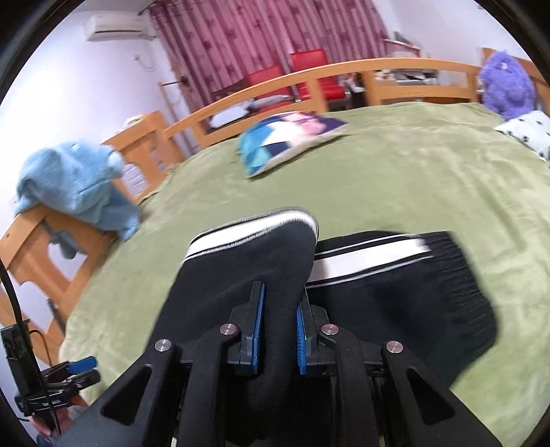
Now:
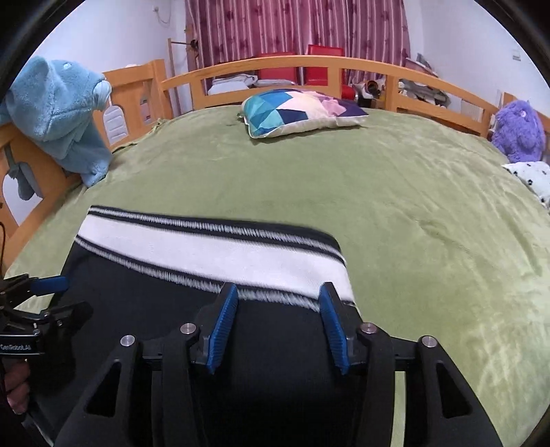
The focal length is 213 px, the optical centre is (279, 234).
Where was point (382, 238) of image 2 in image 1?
hidden
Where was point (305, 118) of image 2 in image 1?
[288, 146]
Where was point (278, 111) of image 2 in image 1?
[263, 147]
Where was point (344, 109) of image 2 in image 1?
[323, 126]
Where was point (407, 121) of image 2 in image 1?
[390, 113]
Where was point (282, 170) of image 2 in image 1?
[272, 205]
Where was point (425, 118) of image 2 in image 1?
[410, 101]
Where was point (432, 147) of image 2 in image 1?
[412, 137]
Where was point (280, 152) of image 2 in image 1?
[272, 186]
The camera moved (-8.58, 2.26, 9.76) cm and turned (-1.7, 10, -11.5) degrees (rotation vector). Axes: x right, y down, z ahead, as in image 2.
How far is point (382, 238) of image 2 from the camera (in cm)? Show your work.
In image 1: hidden, so can't triangulate
Depth ≈ 22.6 cm
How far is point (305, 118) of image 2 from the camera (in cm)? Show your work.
In image 1: (288, 146)
Lens distortion: too large to triangulate
Depth ≈ 47.5 cm
